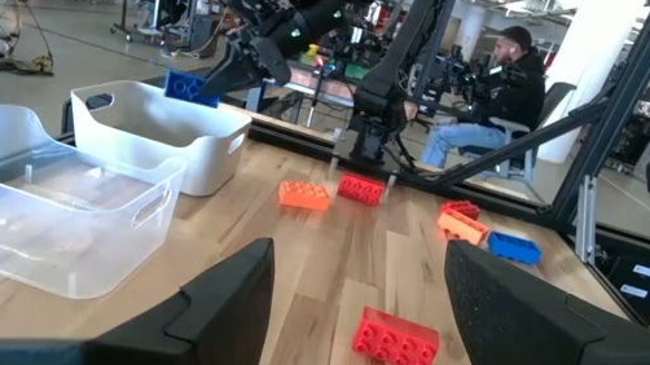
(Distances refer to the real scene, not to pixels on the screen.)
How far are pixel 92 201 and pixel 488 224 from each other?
56.2cm

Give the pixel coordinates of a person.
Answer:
(508,74)

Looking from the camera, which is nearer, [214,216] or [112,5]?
[214,216]

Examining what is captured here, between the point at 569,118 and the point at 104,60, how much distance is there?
173.57 inches

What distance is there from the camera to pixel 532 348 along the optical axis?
71mm

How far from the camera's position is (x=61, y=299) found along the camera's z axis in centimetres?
30.2

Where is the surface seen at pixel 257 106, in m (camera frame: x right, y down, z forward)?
(-0.291, -0.324, 1.808)

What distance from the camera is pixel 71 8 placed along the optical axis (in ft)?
16.593

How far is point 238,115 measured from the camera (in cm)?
58.1

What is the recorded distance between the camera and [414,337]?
0.321m

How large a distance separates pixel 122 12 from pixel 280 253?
505.2 centimetres

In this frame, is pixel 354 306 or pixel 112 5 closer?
pixel 354 306

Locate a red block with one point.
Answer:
(395, 338)

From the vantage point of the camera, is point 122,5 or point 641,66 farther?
point 122,5

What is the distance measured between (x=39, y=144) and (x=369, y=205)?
40.7 cm

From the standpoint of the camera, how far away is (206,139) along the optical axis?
46.5 cm

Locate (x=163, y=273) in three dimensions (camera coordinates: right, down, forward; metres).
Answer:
(-0.138, 0.078, 0.358)

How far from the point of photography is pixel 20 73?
322.7 centimetres

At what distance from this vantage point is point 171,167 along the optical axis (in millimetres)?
482
